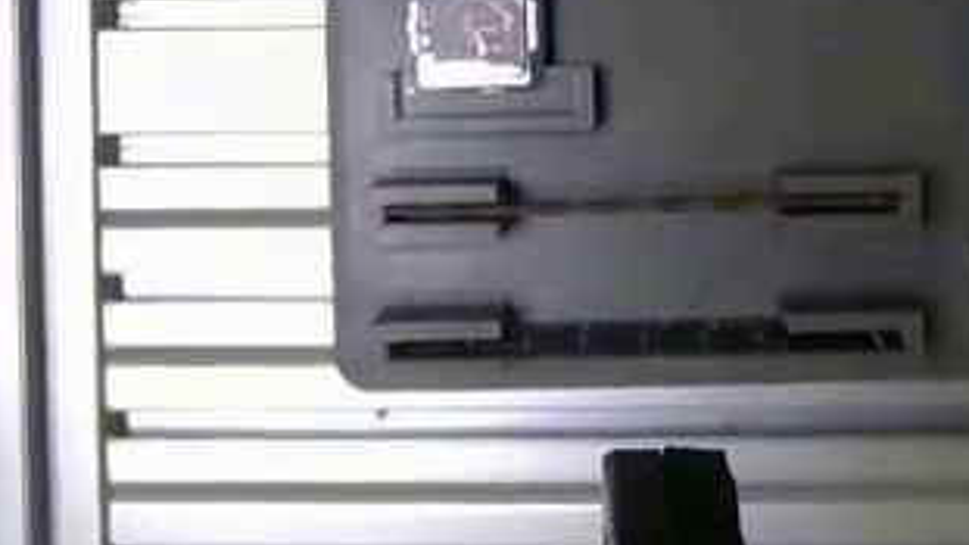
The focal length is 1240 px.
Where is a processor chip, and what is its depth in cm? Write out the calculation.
Position in the image: (472, 20)
Endpoints: (409, 26), (537, 26)
Span in pixels = 537 − 409 = 128 px
Actual span ≈ 3.4 cm
Distance from the camera = focal length × actual span / span in pixels = 1240 × 3.4 / 128 = 32.9 cm
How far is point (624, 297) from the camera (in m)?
0.341
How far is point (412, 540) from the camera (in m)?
0.353
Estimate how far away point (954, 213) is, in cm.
33.8
